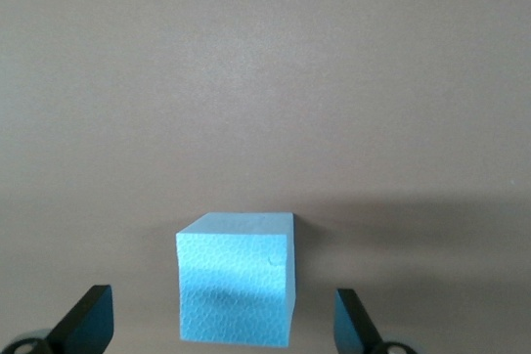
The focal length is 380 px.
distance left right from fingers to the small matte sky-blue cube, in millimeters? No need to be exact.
right: 3 mm
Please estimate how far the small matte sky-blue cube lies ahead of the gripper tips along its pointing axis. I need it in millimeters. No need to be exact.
about 19 mm
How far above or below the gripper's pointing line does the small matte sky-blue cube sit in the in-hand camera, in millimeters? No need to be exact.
up: 10 mm
